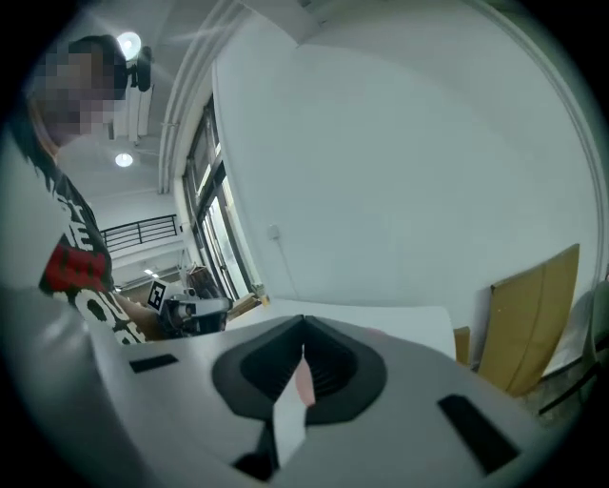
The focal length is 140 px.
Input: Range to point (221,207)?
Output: 78.5 in
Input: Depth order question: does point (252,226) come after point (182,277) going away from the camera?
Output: nope
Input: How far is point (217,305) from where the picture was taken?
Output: 9.2 in
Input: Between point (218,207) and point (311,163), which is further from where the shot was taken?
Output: point (218,207)
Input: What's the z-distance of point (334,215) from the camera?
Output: 27.5 in
